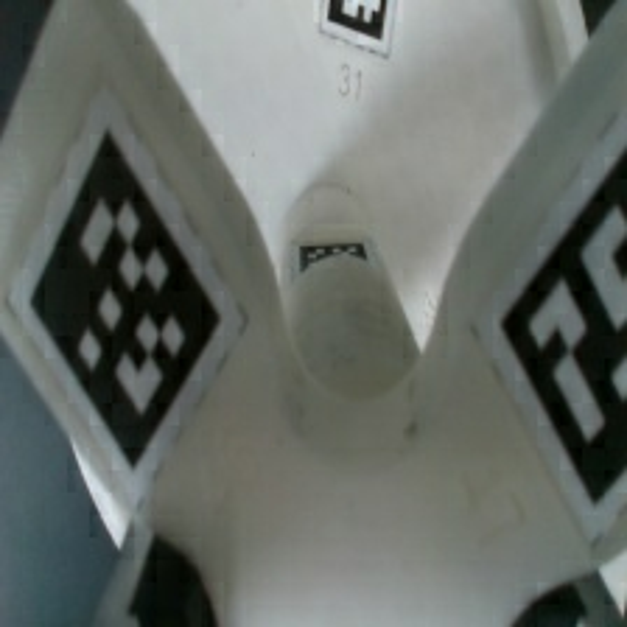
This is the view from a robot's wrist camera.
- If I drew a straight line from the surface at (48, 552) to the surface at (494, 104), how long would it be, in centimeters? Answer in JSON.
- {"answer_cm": 21.7}
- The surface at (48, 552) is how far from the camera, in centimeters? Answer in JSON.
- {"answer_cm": 19.9}
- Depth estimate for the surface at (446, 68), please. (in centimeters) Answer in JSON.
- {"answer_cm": 16.5}
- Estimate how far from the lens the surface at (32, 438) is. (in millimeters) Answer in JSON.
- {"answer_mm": 188}
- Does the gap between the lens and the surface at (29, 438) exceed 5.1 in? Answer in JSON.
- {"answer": true}
